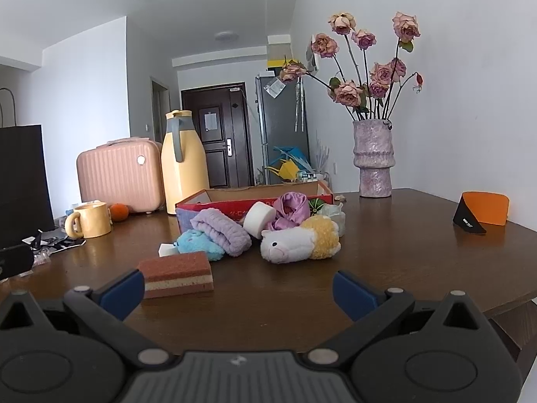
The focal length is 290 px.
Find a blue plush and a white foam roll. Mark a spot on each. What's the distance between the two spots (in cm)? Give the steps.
Blue plush: at (200, 244), depth: about 44.8 cm
White foam roll: at (258, 217), depth: about 47.3 cm
Offset in the image plane: about 10.1 cm
Depth offset = 47.3 - 44.8 = 2.5 cm
Distance = sqrt(offset in the image plane^2 + depth offset^2) = sqrt(10.1^2 + 2.5^2) = 10.4 cm
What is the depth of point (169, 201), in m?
0.850
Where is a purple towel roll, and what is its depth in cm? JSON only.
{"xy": [222, 230], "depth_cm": 45.8}
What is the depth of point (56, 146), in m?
2.995
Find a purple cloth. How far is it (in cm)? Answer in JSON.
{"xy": [292, 209], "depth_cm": 51.9}
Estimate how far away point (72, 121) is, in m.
2.927
